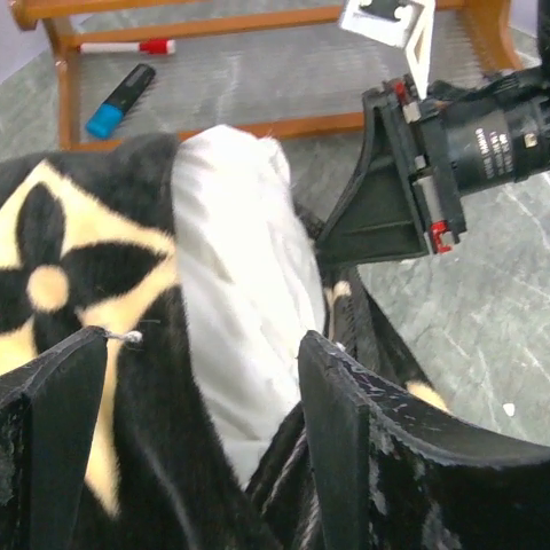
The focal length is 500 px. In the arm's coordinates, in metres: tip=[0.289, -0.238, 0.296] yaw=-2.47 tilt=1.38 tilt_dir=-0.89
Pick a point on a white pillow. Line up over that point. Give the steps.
White pillow: pixel (248, 262)
Where the gripper would land: (211, 392)
Gap right in the picture: about 0.016 m
Gap up in the picture: about 0.064 m
Picture right, in the arm's axes = (cos(yaw), sin(yaw)) = (cos(-2.47), sin(-2.47)) = (-0.783, -0.622)
Picture up, in the arm's axes = (-sin(yaw), cos(yaw)) = (0.622, -0.783)
Move = gap right * picture right + gap up * picture up = 0.016 * (-0.783, -0.622) + 0.064 * (0.622, -0.783) = (0.027, -0.060) m
New position = tip + move = (0.289, -0.238) + (0.027, -0.060) = (0.316, -0.298) m
Length of the move = sqrt(0.027^2 + (-0.060)^2) = 0.066 m
Lined up before moving (within 0.02 m)? 0.066 >= 0.02, so no
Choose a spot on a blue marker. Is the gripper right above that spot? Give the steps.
Blue marker: pixel (109, 115)
Where the gripper would land: (211, 392)
Gap right in the picture: about -0.121 m
Gap up in the picture: about 0.333 m
Picture right, in the arm's axes = (cos(yaw), sin(yaw)) = (cos(-2.47), sin(-2.47)) = (-0.783, -0.622)
Picture up, in the arm's axes = (-sin(yaw), cos(yaw)) = (0.622, -0.783)
Move = gap right * picture right + gap up * picture up = -0.121 * (-0.783, -0.622) + 0.333 * (0.622, -0.783) = (0.302, -0.185) m
New position = tip + move = (0.289, -0.238) + (0.302, -0.185) = (0.591, -0.423) m
Length of the move = sqrt(0.302^2 + (-0.185)^2) = 0.354 m
Lined up (within 0.02 m)? 0.354 >= 0.02, so no
